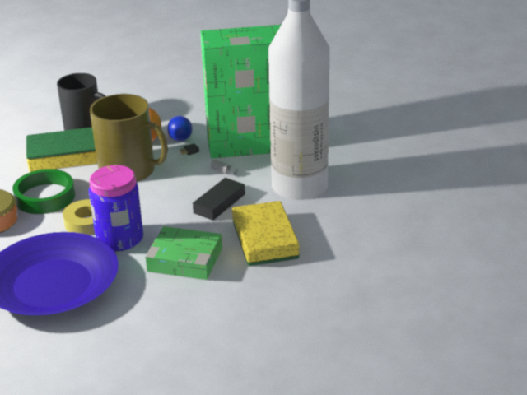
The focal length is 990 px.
I wonder if the sponge located at column 265, row 233 is further away from the camera than the plug located at column 189, row 149.
A. Yes
B. No
B
I wonder if the spot at column 11, row 351 is further away from the camera than the spot at column 445, row 165.
A. Yes
B. No
B
I wonder if the block located at column 218, row 198 is further away from the camera than the spot at column 282, row 6.
A. Yes
B. No
B
I wonder if the spot at column 291, row 228 is further away from the camera than the spot at column 394, row 9.
A. No
B. Yes
A
Estimate the camera's range to the spot at column 83, row 246.
A. 9.6 feet
B. 1.1 feet
C. 4.6 feet
D. 2.2 feet
C
Distance, the plug located at column 189, row 149 to the sponge located at column 265, row 233?
A. 0.4 feet
B. 1.0 feet
B
what depth is the spot at column 101, row 228 at
A. 4.6 feet
B. 8.5 feet
A
